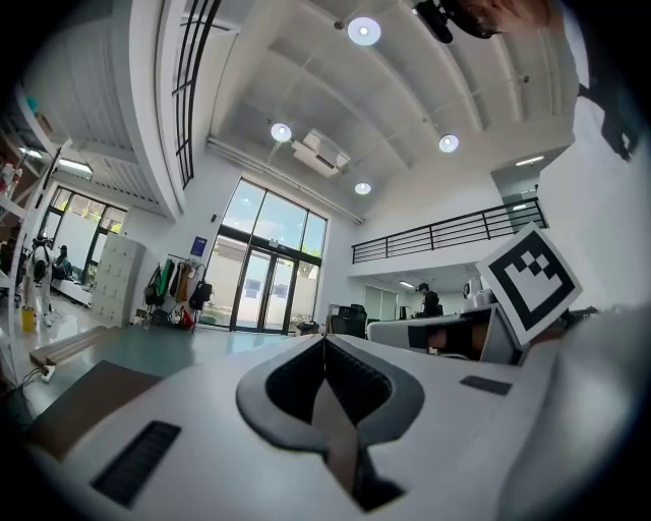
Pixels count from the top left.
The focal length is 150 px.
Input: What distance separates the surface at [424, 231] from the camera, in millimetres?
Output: It's roughly 4061mm from the lens.
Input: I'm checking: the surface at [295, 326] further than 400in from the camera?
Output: No.
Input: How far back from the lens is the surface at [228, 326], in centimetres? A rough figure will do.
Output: The surface at [228, 326] sits about 341cm away.
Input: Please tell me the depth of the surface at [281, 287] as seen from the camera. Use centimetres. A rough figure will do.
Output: Somewhere near 453cm.
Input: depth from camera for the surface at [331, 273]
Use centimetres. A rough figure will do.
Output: 539cm or so.
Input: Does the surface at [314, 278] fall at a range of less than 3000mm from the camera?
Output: No.
